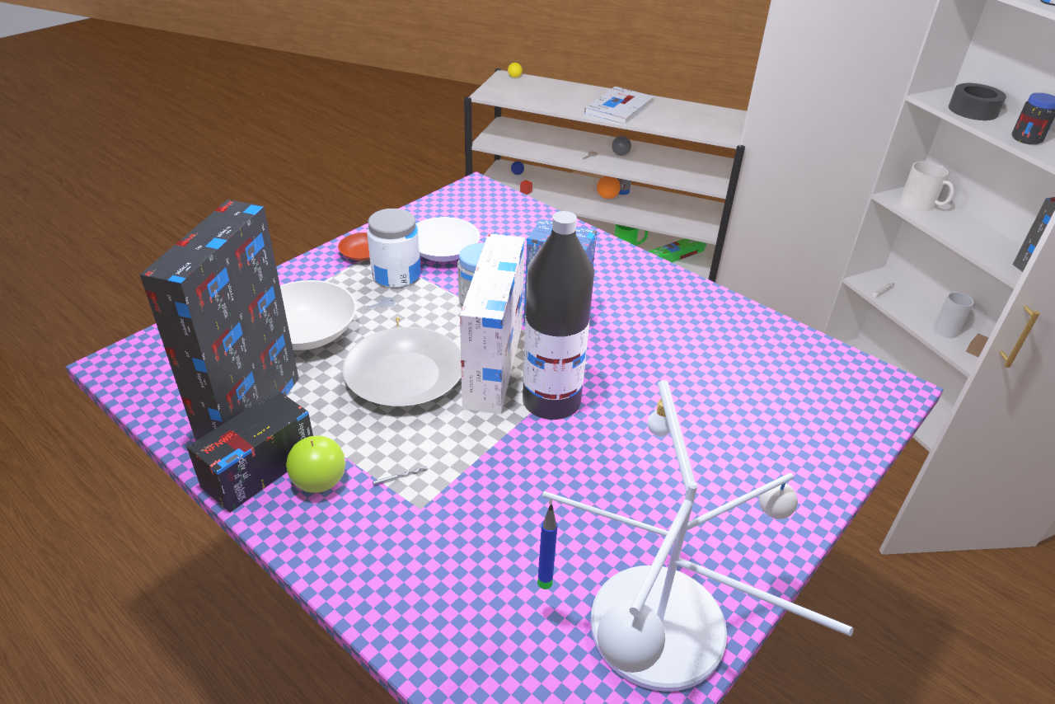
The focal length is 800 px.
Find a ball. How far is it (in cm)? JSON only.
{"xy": [630, 637], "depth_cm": 64.4}
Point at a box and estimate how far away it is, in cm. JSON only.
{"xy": [249, 449], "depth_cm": 99.5}
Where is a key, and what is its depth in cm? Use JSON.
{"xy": [383, 303], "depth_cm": 135.9}
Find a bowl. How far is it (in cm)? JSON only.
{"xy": [445, 237], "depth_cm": 152.2}
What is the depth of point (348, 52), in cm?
440.1
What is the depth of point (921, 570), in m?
1.97
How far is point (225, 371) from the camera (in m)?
1.01
